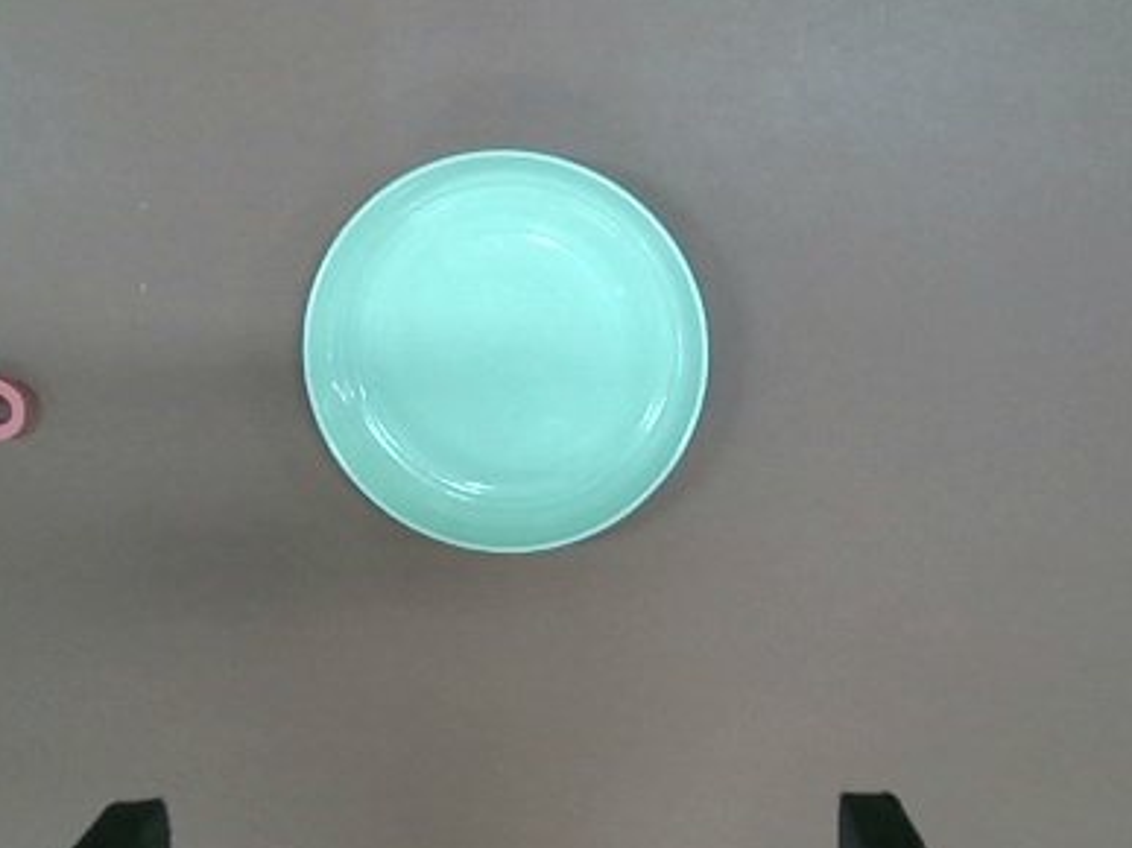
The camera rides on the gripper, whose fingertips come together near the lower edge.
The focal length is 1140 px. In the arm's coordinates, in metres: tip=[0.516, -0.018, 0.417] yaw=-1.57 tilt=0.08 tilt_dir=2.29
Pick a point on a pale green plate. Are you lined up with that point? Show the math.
Pale green plate: pixel (504, 311)
Going straight down, the gripper lands at: (603, 381)
Error right in the image ≈ -0.049 m
Error up in the image ≈ 0.036 m
Image right, in the arm's axes = (cos(yaw), sin(yaw)) = (cos(-1.57), sin(-1.57)) = (0.001, -1.000)
Image up, in the arm's axes = (-sin(yaw), cos(yaw)) = (1.000, 0.001)
Move = error right · image right + error up · image up = -0.049 · (0.001, -1.000) + 0.036 · (1.000, 0.001) = (0.036, 0.049) m
Goal = tip + move = (0.516, -0.018) + (0.036, 0.049) = (0.552, 0.031) m
Distance to move = √(0.036² + 0.049²) = 0.061 m
Lined up (within 0.02 m)? 0.061 ≥ 0.02, so no
